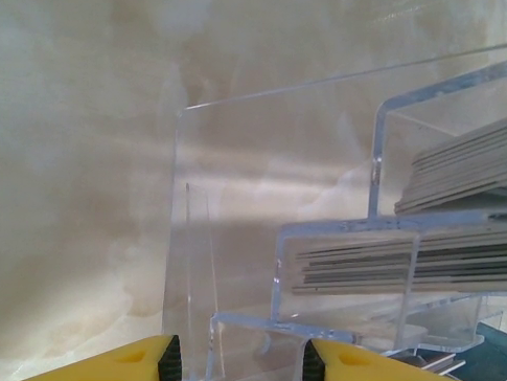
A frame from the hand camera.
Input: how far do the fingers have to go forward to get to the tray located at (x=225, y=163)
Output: 6.0 cm forward.
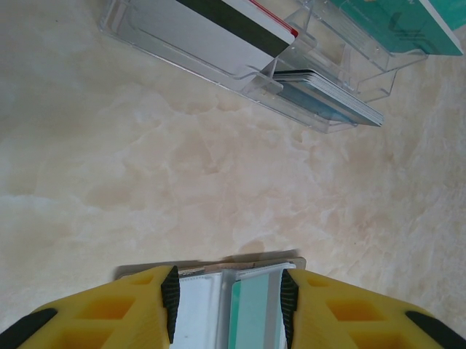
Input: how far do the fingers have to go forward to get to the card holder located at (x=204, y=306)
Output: 6.9 cm forward.
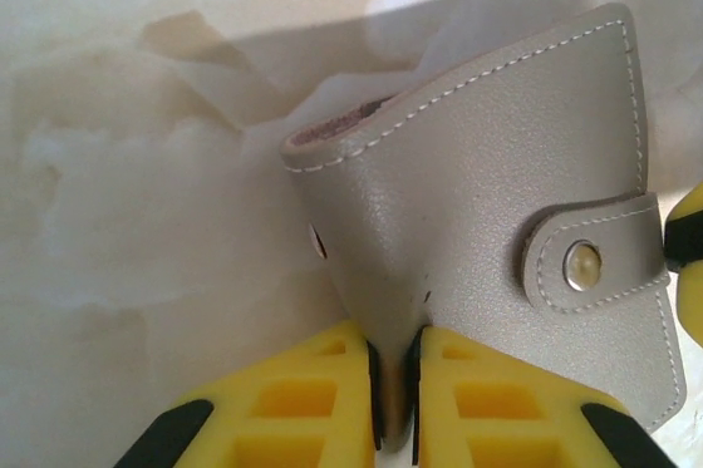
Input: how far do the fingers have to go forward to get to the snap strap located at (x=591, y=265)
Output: 1.2 cm forward.
